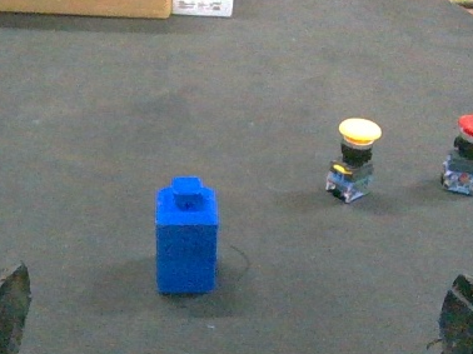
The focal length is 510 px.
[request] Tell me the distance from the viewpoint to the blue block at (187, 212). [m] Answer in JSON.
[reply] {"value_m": 0.371}
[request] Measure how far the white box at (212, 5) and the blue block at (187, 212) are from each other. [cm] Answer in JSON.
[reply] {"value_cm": 90.3}
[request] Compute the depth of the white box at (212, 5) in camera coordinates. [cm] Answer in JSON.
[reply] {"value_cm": 116.6}
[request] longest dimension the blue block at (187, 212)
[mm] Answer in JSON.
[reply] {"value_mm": 93}
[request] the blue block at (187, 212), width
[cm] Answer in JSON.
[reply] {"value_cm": 4.4}
